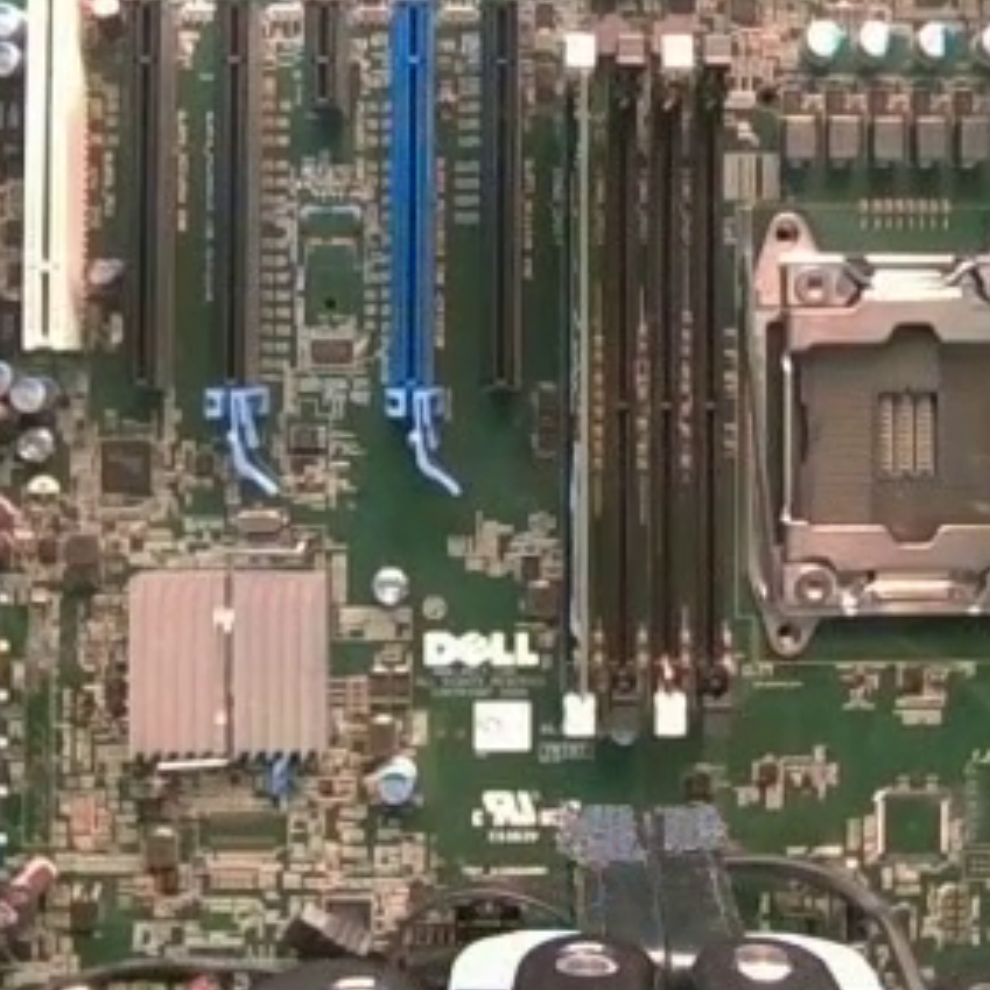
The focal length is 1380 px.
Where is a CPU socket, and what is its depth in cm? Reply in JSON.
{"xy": [914, 484], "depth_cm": 32.4}
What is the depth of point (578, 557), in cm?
30.2
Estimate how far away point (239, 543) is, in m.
0.322
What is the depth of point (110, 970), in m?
0.316
